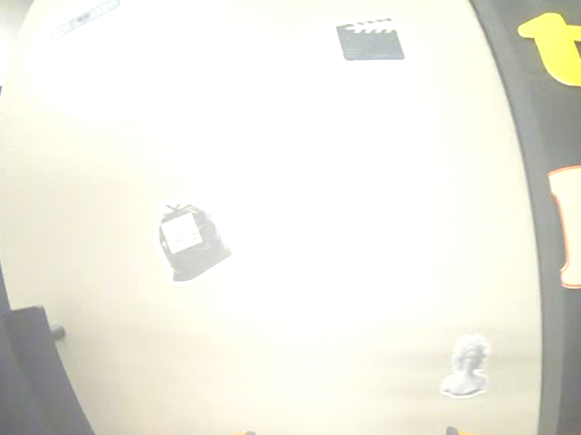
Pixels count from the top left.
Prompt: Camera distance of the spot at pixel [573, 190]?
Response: approximately 68.6 centimetres

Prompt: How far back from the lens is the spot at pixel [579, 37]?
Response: approximately 71.4 centimetres

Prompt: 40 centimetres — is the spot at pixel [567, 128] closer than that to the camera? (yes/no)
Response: no

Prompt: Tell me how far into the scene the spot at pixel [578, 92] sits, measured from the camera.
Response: approximately 70.5 centimetres

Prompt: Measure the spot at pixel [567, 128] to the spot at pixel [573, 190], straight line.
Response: approximately 17.9 centimetres

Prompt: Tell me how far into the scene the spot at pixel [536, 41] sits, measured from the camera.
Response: approximately 74.8 centimetres

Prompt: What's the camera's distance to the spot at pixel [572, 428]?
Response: approximately 60.5 centimetres

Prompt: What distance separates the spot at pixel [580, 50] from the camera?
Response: approximately 71.1 centimetres

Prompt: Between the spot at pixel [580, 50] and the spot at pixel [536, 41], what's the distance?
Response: approximately 13.6 centimetres

